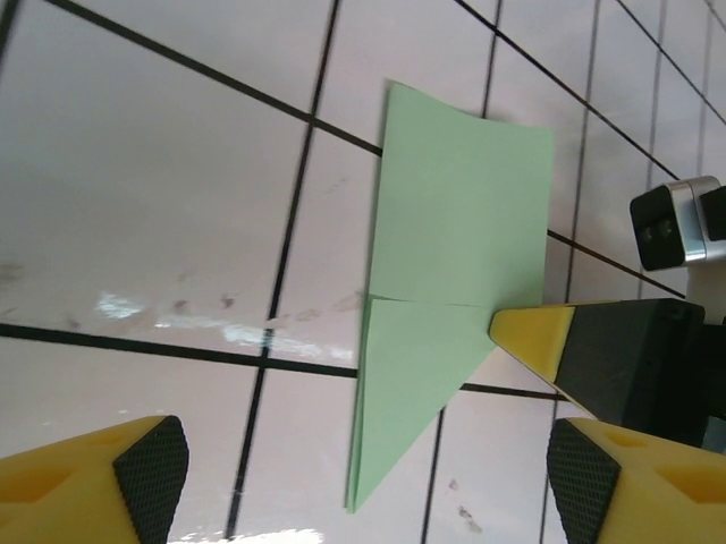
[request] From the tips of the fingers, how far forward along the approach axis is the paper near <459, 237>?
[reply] 15.0 cm
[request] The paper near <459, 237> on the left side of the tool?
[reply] no
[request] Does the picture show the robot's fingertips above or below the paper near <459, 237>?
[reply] below
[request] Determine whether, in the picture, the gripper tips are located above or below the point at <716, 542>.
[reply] above
